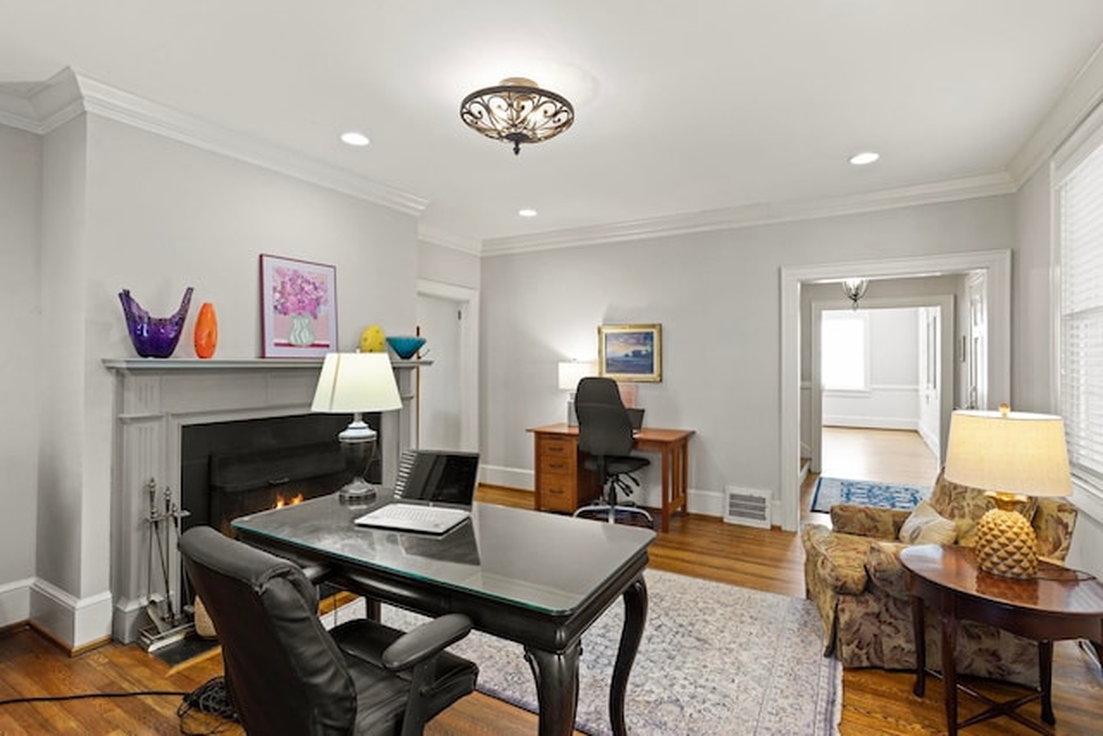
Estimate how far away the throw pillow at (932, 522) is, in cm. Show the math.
Edge pixels: (899, 533), (957, 533)
Physical size ~ 26.3 cm
Size in pixels = 957 - 899 = 58 px
Focal length ~ 540 px
Distance = focal length * physical size / size in pixels = 540 * 26.3 / 58 = 244.9 cm
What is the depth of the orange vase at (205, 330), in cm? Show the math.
Edge pixels: (207, 302), (204, 359)
Physical size ~ 29.0 cm
Size in pixels = sqrt((207 - 204)**2 + (359 - 302)**2) = 57 px
Distance = focal length * physical size / size in pixels = 540 * 29.0 / 57 = 274.7 cm
